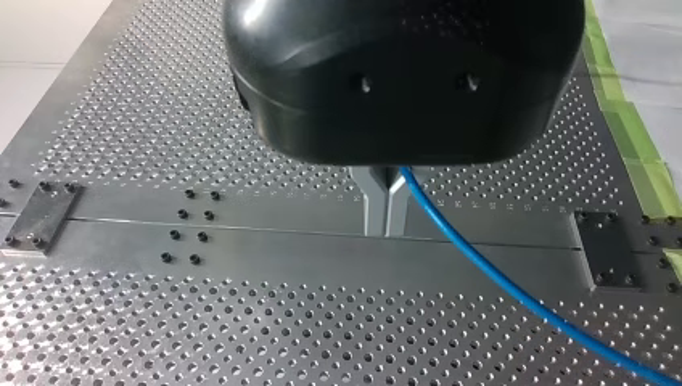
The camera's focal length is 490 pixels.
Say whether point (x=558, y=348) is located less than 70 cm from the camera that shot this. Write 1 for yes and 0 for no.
1
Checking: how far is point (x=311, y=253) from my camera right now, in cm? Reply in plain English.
Point (x=311, y=253) is at a depth of 53.1 cm.
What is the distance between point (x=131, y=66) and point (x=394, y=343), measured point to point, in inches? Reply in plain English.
The Euclidean distance from point (x=131, y=66) to point (x=394, y=343) measures 22.8 in.
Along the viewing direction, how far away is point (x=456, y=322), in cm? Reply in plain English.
The distance between the lens and point (x=456, y=322) is 47.9 cm.
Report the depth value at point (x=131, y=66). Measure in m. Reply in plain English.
From the viewpoint of this photo, point (x=131, y=66) is 0.744 m away.
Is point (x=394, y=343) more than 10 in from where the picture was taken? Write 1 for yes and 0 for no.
1
